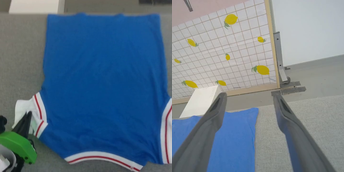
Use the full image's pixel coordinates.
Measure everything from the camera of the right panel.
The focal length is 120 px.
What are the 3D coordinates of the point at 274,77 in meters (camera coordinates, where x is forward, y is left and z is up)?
(0.886, -0.117, 0.060)

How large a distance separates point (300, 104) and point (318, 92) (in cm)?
51.7

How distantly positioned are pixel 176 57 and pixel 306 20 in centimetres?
92.6

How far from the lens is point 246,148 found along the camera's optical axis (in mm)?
295

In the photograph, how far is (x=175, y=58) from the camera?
75.4 centimetres

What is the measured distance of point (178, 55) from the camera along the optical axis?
74.3 centimetres

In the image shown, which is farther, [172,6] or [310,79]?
[310,79]

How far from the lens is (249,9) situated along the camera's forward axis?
59.8 cm

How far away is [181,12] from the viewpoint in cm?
57.9

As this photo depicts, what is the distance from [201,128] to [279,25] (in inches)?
35.21

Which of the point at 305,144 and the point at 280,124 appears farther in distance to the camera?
the point at 280,124

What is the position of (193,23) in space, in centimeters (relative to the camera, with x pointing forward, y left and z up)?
(62.1, 36.5, 35.5)

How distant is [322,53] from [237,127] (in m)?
0.921

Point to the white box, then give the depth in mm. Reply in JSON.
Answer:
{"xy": [200, 103], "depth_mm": 815}

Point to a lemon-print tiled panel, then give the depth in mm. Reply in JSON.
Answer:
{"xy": [200, 59], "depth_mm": 773}

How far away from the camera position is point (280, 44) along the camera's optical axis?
88.8cm

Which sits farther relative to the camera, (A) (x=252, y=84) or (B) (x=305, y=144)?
(A) (x=252, y=84)

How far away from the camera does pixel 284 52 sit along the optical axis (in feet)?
3.156

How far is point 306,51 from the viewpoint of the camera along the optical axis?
3.158 ft
